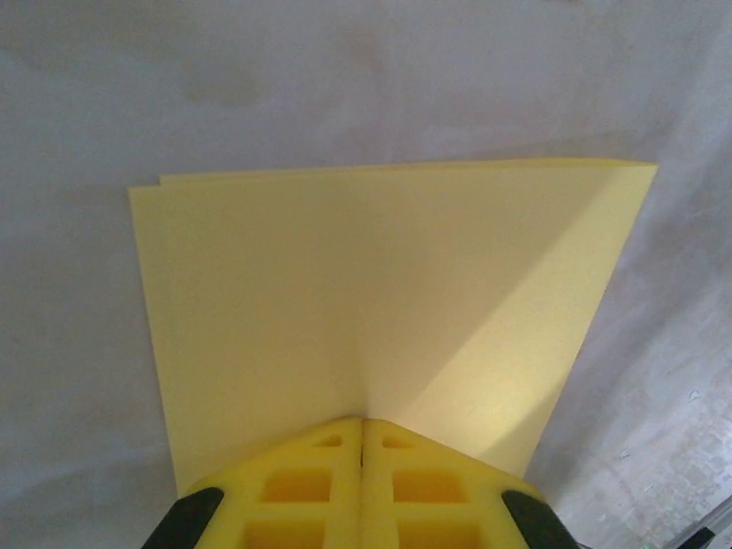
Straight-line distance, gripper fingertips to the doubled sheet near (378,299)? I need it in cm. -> 3.4 cm.
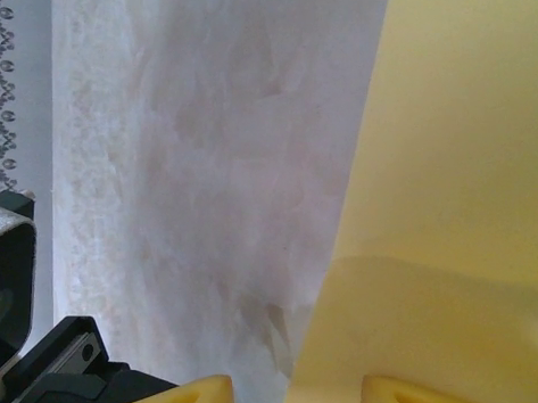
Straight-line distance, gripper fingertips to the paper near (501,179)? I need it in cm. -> 5.8 cm.
